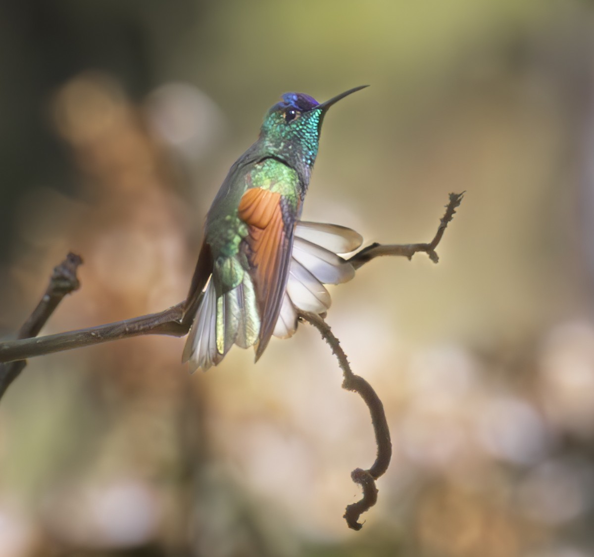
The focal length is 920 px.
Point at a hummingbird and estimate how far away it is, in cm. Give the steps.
Position in the image: (265, 242)
Edges: (208, 368), (312, 97)
Apparent size = √((312 - 208)² + (368 - 97)²) = 290 px
True size ≈ 8.6 cm
Distance from the camera = focal length · true size / apparent size = 920 · 8.6 / 290 = 27.3 cm
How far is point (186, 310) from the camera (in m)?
0.261
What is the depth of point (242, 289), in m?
0.265
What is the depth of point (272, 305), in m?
0.247
